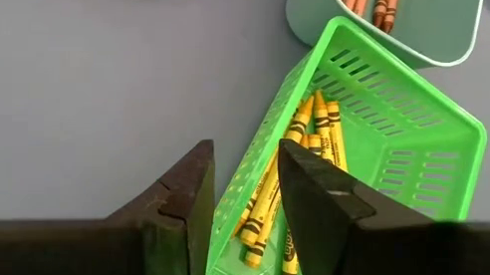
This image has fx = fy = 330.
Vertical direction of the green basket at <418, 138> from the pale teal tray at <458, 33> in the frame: down
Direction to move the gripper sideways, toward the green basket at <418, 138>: right.
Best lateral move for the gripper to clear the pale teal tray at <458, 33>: left.
